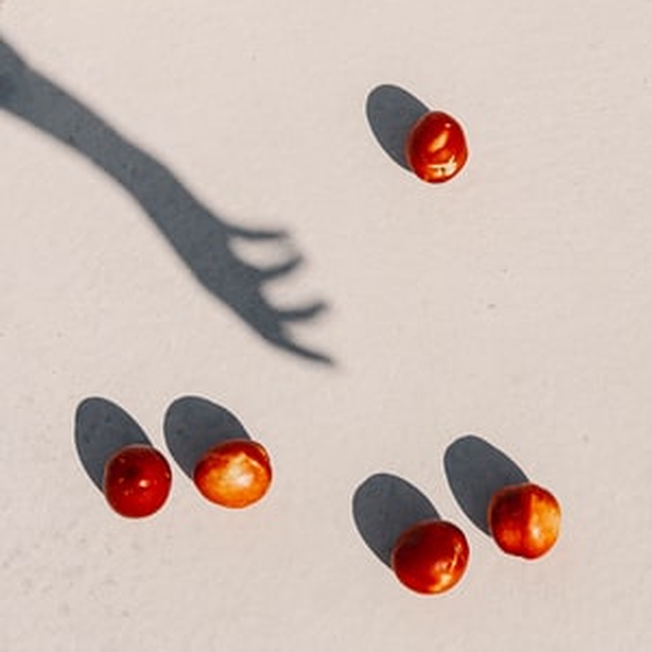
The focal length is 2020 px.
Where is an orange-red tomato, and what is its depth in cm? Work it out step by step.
Location: (233, 472)
Edges: (196, 483), (270, 464)
Size in the image = √((270 − 196)² + (483 − 464)²) = 76 px
Actual size ≈ 6.3 cm
Depth = focal length × actual size / size in the image = 2020 × 6.3 / 76 = 167.4 cm
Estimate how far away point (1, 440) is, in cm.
169.3
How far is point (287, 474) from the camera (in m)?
1.71
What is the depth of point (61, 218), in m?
1.72
